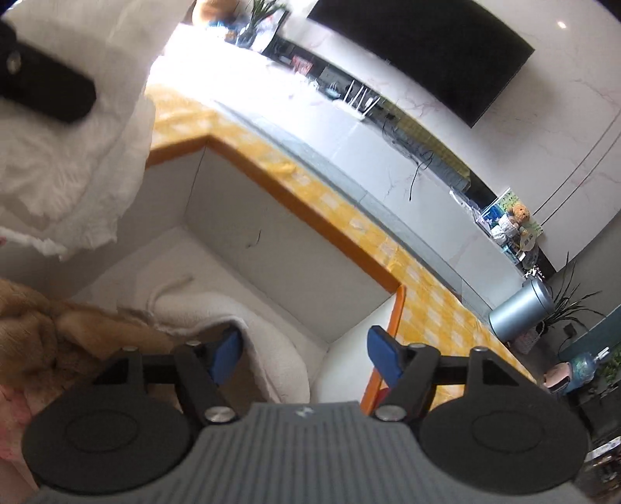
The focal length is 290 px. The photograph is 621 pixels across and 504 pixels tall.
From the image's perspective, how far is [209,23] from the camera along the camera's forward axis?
144.9 centimetres

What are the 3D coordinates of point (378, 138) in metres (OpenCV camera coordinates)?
(0.383, -0.655, 1.423)

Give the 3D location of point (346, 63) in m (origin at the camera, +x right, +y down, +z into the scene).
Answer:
(0.245, -1.226, 1.486)

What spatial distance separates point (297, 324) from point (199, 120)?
393 mm

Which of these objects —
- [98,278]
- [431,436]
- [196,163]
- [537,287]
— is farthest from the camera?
[537,287]

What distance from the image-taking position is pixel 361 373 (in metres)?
0.171

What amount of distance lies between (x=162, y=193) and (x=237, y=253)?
0.090 m

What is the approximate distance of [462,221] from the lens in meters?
1.431

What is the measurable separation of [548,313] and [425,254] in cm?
84.0

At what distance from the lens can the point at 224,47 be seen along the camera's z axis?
4.754 feet

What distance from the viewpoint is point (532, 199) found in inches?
53.85

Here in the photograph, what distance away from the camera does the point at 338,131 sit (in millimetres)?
1492

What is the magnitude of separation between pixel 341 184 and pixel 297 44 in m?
1.053

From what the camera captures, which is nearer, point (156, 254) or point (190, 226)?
point (156, 254)

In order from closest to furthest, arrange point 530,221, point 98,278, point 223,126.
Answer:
point 98,278, point 223,126, point 530,221

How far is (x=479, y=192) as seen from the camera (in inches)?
60.44

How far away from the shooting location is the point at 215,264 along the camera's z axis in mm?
274

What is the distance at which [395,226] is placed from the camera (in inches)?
59.30

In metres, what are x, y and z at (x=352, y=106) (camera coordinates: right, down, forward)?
(0.278, -0.928, 1.547)

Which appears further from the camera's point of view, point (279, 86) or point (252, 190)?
point (279, 86)

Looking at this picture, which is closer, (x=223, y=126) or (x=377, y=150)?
(x=223, y=126)

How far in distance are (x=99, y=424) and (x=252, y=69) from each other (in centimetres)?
189.9

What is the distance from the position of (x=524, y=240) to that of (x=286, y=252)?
1.805 metres
